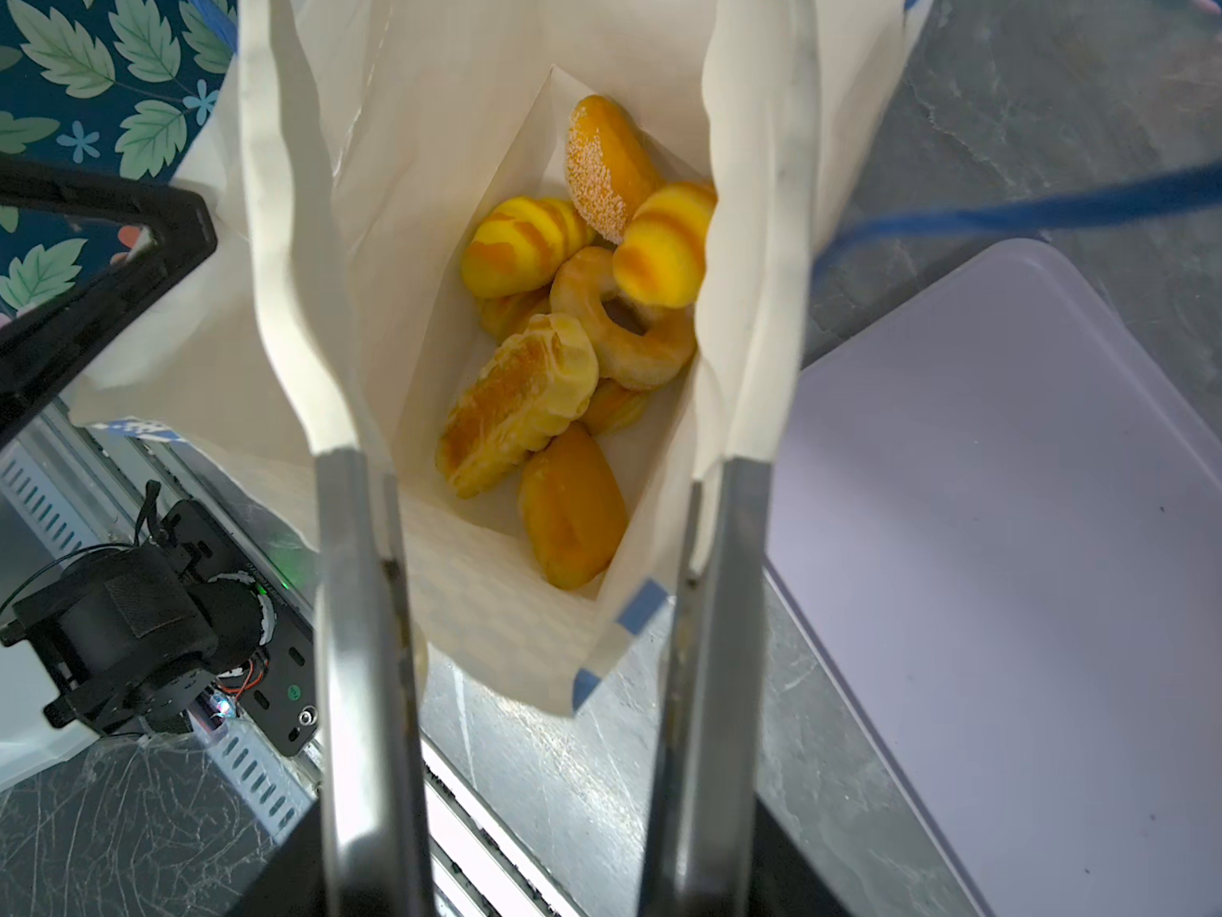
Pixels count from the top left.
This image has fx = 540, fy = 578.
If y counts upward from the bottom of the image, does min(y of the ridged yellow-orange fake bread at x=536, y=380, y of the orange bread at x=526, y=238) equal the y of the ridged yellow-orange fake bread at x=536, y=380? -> yes
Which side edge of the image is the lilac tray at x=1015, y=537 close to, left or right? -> right
